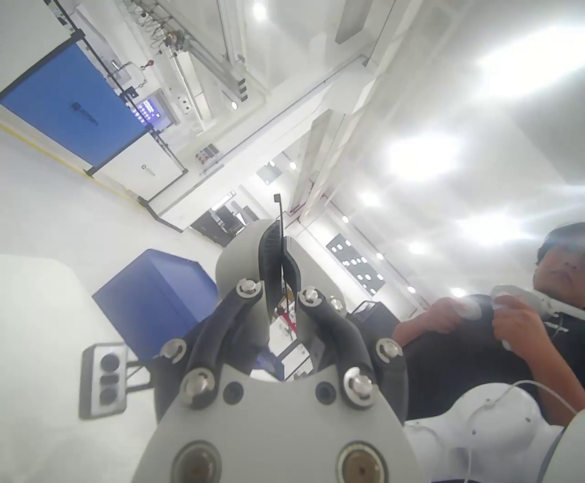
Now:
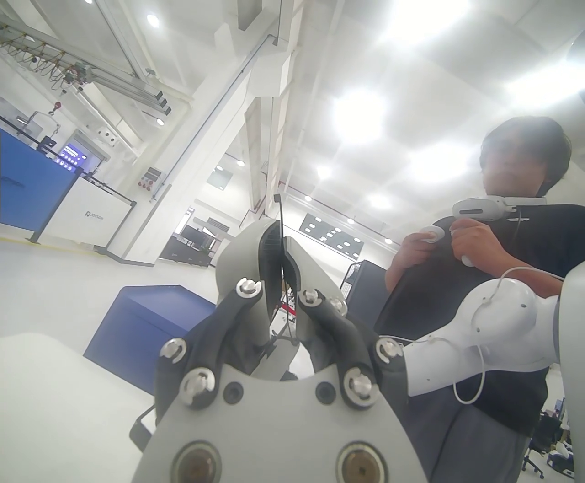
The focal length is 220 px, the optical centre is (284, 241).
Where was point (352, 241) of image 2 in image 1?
[374, 276]
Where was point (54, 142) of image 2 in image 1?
[136, 94]
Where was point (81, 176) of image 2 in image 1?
[149, 132]
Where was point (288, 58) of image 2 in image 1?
[372, 81]
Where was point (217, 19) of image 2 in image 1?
[318, 26]
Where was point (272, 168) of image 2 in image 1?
[321, 179]
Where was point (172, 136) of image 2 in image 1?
[240, 122]
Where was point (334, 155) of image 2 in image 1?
[385, 187]
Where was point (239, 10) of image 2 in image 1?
[341, 23]
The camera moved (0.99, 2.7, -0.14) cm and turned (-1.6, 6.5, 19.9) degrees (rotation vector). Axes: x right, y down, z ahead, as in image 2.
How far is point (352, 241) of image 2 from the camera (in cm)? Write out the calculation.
Same point in image 1: (374, 276)
Lens distortion: small
Without the rotation = (374, 276) rotated by (1.6, -6.5, -19.9) degrees = (351, 241)
Disparity in x = 351 - 352 = -1 px, too small to triangulate
Estimated depth: about 961.7 cm
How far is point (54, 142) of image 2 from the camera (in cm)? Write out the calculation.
Same point in image 1: (136, 94)
Lens distortion: too large to triangulate
Estimated depth: about 337.2 cm
